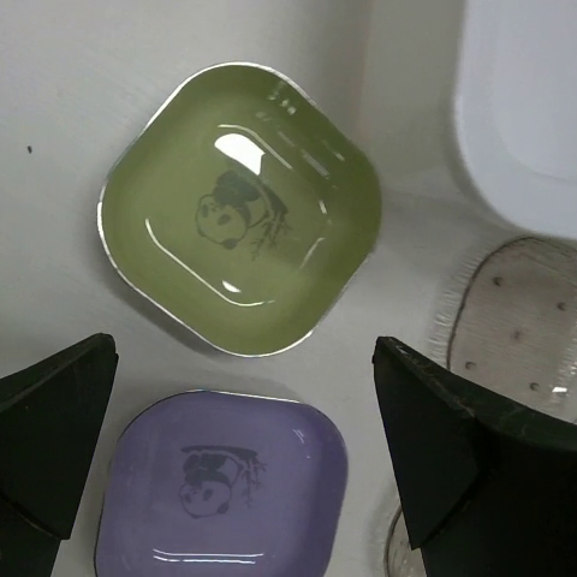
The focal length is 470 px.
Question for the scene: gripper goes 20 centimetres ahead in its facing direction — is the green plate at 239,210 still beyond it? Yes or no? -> No
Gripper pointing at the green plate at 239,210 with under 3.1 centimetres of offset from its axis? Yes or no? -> No
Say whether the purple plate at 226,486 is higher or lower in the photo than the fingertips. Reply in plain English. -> The purple plate at 226,486 is lower in the photo.
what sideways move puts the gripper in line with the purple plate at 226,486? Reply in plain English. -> 1.6 centimetres left, more or less.
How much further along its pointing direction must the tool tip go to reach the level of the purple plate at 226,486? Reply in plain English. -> About 1.6 centimetres, forward only.
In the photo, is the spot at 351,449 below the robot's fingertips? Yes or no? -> Yes.
